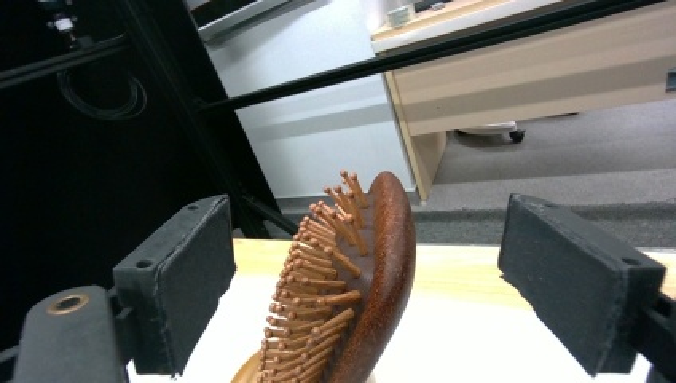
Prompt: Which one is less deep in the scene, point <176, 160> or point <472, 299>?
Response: point <472, 299>

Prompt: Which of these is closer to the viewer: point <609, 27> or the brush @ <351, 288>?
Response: brush @ <351, 288>

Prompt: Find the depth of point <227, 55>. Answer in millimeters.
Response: 1476

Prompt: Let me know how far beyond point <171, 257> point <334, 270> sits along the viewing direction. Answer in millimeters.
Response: 54

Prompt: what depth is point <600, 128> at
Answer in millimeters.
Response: 1565

